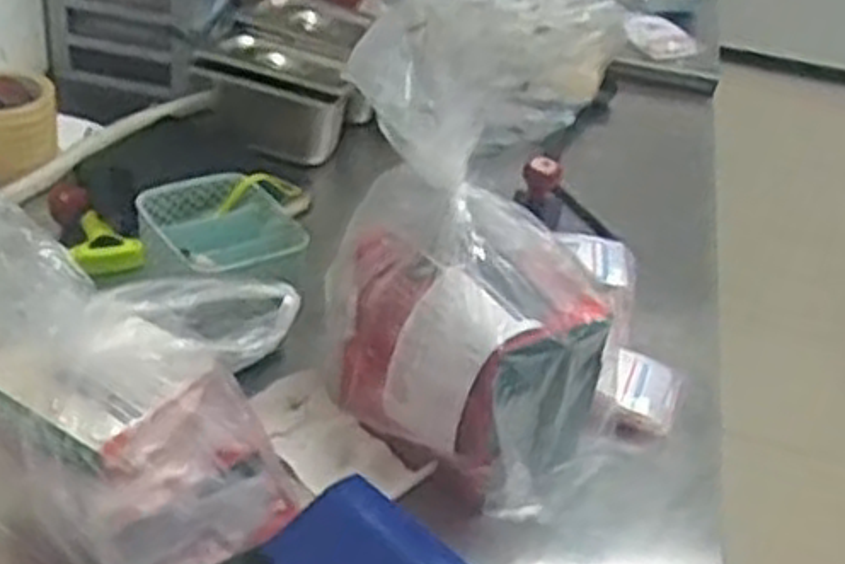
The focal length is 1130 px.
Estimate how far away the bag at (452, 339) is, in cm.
86.4
